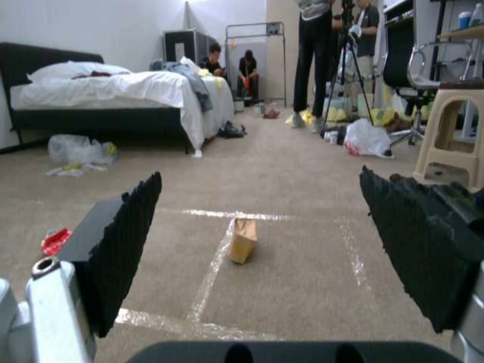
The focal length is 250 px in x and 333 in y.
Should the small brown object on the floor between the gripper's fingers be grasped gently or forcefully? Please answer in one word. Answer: Gently
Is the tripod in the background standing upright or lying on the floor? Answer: The tripod is standing upright.
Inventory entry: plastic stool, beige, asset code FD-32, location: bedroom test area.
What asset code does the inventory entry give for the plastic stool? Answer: FD-32
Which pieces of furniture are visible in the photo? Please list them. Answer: Bed, office chair, stool, desk
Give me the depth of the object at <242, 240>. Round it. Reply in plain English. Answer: Roughly 91cm.
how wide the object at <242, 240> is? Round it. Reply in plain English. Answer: About 9cm, judging by the image.
